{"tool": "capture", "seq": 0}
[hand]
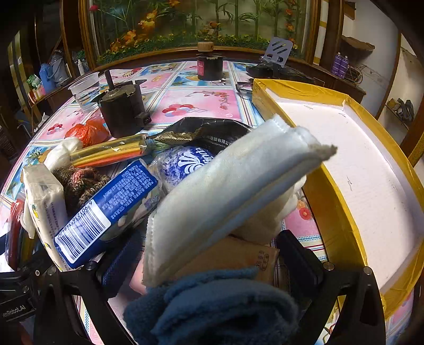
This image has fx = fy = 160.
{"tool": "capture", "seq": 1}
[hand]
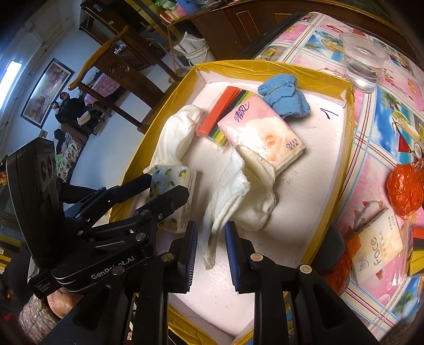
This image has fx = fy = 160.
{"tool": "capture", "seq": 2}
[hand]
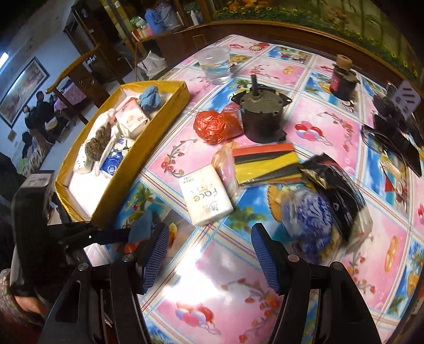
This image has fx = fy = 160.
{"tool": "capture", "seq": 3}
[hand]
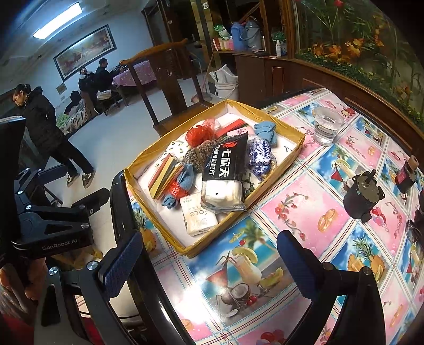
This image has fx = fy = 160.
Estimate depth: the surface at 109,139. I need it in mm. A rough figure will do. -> 2196 mm
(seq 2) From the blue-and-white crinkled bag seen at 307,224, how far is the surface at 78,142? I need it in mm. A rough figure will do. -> 483 mm
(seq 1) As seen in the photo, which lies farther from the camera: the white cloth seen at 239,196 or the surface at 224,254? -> the surface at 224,254
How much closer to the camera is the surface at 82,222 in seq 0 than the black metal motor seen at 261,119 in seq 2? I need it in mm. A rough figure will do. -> 113 mm
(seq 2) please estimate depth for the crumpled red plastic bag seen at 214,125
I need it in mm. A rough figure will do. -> 218 mm
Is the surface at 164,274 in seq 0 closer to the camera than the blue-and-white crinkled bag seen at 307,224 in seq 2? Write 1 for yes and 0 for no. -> 1
